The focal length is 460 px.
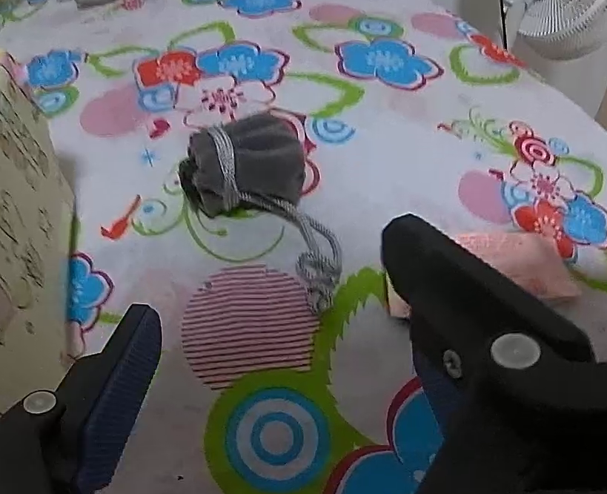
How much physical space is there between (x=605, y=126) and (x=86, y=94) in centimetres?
137.1

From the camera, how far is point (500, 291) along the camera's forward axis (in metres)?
0.071

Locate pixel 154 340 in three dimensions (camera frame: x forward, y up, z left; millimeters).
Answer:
(113, -25, 38)

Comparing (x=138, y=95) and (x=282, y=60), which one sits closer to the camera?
(x=138, y=95)

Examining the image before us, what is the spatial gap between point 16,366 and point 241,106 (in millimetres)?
217

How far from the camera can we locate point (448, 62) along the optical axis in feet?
1.083

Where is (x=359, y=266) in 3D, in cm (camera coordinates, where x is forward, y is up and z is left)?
(20.6, -0.9, -2.5)

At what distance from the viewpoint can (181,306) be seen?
0.631 ft

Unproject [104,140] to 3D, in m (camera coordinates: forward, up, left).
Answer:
(0.267, 0.066, 0.128)

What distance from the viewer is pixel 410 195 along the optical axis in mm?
235

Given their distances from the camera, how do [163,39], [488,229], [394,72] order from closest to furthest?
[488,229] < [394,72] < [163,39]

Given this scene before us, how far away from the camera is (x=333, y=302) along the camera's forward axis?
194mm

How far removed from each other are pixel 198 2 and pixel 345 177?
1.010 feet

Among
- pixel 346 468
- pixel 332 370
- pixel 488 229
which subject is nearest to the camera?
pixel 346 468

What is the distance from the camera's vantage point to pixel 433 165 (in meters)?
0.250

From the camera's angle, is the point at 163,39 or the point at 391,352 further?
the point at 163,39

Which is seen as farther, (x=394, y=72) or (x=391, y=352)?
(x=394, y=72)

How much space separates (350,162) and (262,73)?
0.116m

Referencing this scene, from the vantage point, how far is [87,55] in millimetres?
348

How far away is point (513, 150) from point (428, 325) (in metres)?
0.222

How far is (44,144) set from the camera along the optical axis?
0.185 m

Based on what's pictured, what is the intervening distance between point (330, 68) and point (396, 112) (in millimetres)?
70

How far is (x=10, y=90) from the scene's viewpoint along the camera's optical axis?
0.150 metres
